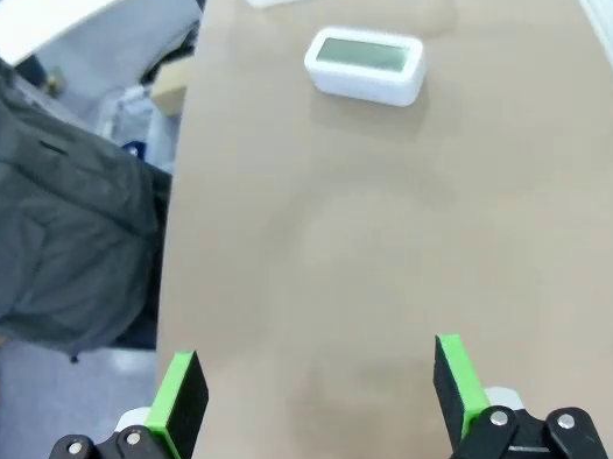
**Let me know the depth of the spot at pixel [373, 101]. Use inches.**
The camera sees the spot at pixel [373, 101] at a depth of 19.4 in.

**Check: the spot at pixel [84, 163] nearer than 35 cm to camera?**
no

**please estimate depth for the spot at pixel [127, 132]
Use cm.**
Seen from the camera, the spot at pixel [127, 132] lies at a depth of 195.1 cm.

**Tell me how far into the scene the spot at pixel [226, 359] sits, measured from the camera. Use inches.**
The range from the camera to the spot at pixel [226, 359] is 17.6 in.

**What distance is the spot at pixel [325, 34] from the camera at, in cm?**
Along the camera's viewing axis, the spot at pixel [325, 34] is 49.2 cm out.

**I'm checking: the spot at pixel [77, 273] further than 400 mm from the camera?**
yes

